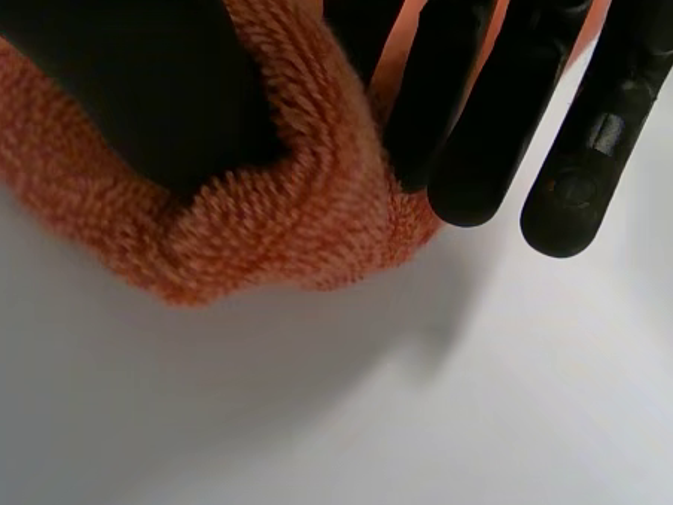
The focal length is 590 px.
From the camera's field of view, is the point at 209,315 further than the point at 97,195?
Yes

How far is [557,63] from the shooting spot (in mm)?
122

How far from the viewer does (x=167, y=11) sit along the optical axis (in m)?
0.07

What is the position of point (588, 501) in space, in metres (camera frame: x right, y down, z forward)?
(0.066, 0.065, 0.148)

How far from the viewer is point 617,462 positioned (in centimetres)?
16.2

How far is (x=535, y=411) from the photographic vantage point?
0.16 meters

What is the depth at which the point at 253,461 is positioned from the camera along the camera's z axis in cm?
11.1

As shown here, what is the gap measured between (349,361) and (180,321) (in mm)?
38

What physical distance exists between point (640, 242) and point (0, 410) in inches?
9.74

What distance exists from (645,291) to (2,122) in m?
0.23

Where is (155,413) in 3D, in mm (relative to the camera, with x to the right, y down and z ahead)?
(-32, 28, 107)

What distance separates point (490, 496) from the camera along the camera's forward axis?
13.3 centimetres

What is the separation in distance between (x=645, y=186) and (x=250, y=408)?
26.1cm

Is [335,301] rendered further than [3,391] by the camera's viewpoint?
Yes

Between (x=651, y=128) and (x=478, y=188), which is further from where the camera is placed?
(x=651, y=128)

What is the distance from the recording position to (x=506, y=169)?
0.12 meters

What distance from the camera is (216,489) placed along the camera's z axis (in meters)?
0.10
